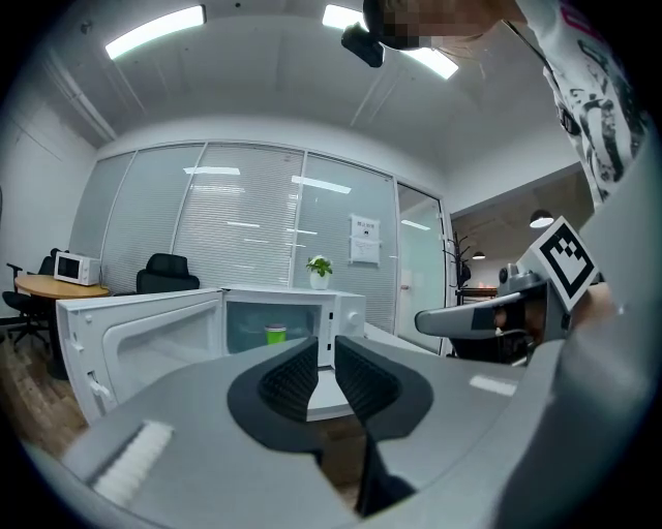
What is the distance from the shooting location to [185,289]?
908mm

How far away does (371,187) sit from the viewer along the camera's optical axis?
5.451ft

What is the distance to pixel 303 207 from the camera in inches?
54.86

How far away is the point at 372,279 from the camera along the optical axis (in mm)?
1532

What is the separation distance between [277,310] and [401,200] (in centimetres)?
200.8

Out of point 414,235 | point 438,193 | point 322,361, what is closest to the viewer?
point 322,361

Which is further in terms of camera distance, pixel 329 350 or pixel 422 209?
pixel 422 209

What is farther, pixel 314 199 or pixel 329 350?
pixel 314 199

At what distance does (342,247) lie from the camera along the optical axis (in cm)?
146.7

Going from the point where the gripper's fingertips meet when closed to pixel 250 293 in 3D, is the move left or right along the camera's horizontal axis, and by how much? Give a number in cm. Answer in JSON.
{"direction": "left", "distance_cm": 22.1}

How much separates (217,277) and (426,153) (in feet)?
11.317

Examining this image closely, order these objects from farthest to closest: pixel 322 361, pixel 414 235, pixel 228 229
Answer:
1. pixel 414 235
2. pixel 228 229
3. pixel 322 361

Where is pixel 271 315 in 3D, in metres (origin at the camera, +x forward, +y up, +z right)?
(0.463, -0.173, -0.179)

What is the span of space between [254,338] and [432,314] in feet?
1.584

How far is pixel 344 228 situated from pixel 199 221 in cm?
133.4

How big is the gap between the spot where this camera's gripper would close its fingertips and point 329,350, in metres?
0.428

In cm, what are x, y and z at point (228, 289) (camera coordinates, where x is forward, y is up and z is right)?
(37.9, -7.8, -27.2)

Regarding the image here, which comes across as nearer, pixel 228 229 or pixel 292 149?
pixel 228 229

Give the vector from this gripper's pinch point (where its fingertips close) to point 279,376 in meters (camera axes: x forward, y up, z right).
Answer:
(-0.044, -0.005, -0.032)

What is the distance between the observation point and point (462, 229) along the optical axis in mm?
2016

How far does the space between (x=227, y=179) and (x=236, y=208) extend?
0.328 m

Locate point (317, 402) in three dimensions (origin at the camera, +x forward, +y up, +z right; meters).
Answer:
(0.297, -0.339, -0.026)

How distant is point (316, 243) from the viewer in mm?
1391

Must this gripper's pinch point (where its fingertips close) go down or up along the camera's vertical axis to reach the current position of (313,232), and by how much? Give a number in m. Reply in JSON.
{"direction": "up", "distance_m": 0.313}

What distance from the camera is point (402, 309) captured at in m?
1.687

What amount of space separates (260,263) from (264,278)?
0.125 meters

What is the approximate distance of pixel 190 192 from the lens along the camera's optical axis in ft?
3.537
